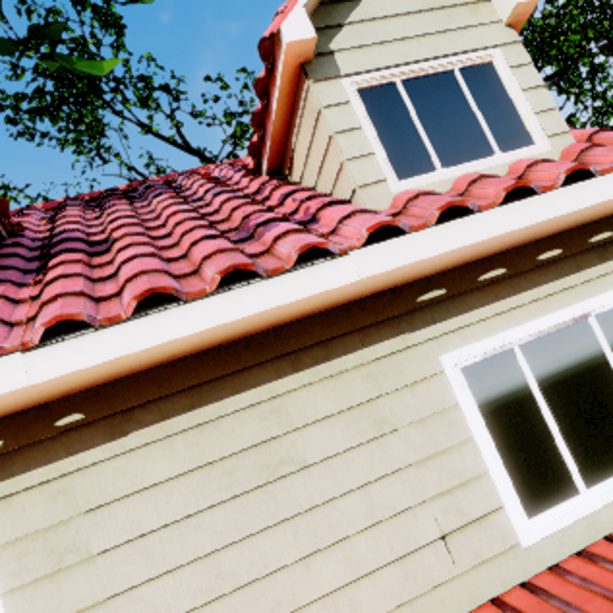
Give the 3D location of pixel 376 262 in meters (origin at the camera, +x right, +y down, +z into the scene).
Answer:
(0.48, -0.30, 4.06)

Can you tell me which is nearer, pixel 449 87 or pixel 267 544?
pixel 267 544

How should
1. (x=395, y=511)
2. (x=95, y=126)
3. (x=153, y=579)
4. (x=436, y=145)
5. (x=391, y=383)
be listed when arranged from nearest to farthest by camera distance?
(x=153, y=579) → (x=395, y=511) → (x=391, y=383) → (x=436, y=145) → (x=95, y=126)

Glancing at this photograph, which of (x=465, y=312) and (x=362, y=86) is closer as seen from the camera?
(x=465, y=312)

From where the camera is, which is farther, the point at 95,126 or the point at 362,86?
the point at 95,126

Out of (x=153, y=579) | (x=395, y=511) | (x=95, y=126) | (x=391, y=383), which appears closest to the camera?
(x=153, y=579)

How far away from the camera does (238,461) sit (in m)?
4.04

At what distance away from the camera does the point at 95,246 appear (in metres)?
5.58

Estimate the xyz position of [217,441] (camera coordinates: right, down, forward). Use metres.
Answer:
(-0.55, 0.86, 4.05)

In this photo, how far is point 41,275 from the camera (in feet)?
16.1

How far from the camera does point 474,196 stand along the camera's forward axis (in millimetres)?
4567

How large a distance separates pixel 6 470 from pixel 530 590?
10.8 feet

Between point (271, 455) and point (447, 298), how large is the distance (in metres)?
1.73

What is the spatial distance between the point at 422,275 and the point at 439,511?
65.4 inches

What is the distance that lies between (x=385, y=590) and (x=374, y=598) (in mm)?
86

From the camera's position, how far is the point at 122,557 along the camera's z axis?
378 centimetres

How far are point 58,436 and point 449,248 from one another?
9.04 ft

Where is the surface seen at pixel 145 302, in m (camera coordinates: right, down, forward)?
(-0.98, -0.03, 3.96)

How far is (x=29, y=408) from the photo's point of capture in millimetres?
3974

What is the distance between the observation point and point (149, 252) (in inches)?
180

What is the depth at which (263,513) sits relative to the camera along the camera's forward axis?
395 cm

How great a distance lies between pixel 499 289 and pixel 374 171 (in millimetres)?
1352

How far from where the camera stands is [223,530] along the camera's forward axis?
3.89 metres
